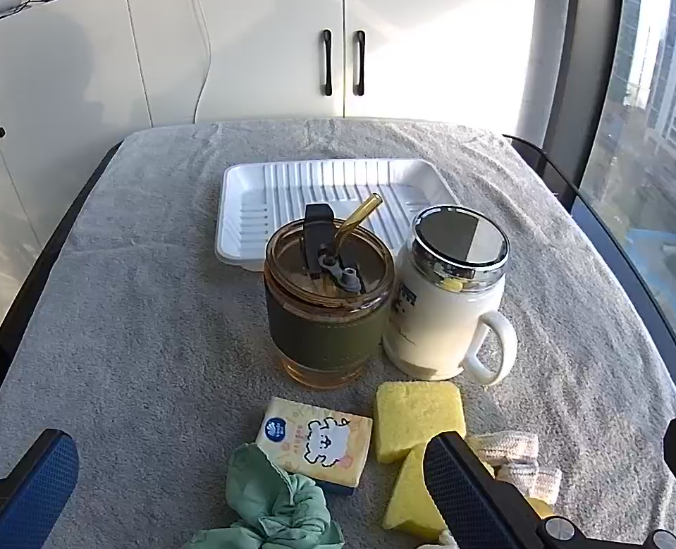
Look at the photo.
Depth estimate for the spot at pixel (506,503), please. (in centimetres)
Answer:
About 7.8 centimetres
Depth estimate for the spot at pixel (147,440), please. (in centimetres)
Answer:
About 28.4 centimetres
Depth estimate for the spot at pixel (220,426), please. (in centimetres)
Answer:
About 30.0 centimetres
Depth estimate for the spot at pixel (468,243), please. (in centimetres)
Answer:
About 29.1 centimetres
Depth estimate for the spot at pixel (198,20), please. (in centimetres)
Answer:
About 64.7 centimetres
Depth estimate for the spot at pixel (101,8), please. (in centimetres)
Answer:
About 59.3 centimetres
